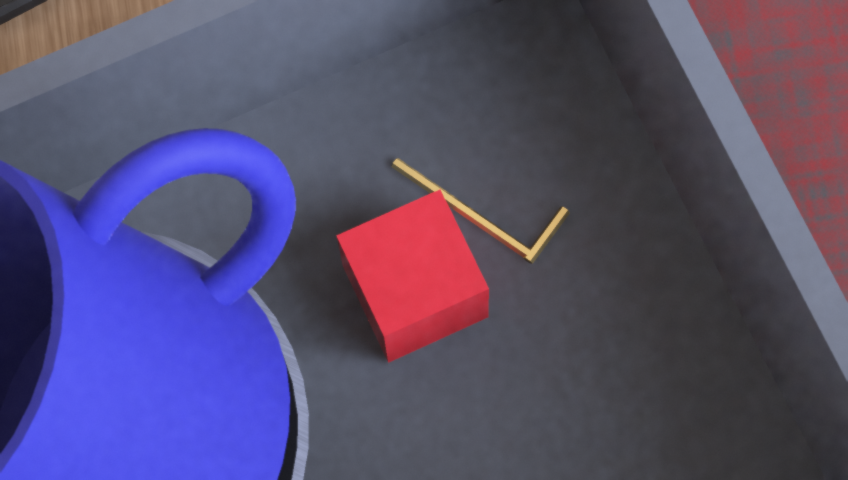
distance from the hex key at (x=483, y=221) to the cube at (x=414, y=275) is roughly 4.0cm
A string stretched from the mug at (x=140, y=326) to the surface at (x=170, y=271) would measure 2.8cm.
From the surface at (x=556, y=281) to the surface at (x=798, y=190) it is 7.4cm.
The surface at (x=661, y=163) and the surface at (x=200, y=415) sit about 18.3cm from each other.
The distance from the surface at (x=185, y=55) to the surface at (x=297, y=180) is 6.5cm.
